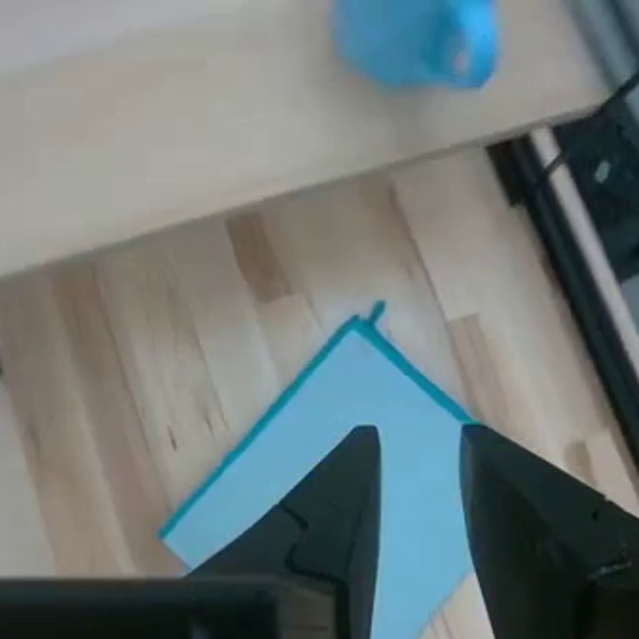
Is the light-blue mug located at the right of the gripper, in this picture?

yes

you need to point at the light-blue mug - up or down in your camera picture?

up

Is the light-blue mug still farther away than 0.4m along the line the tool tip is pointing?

no

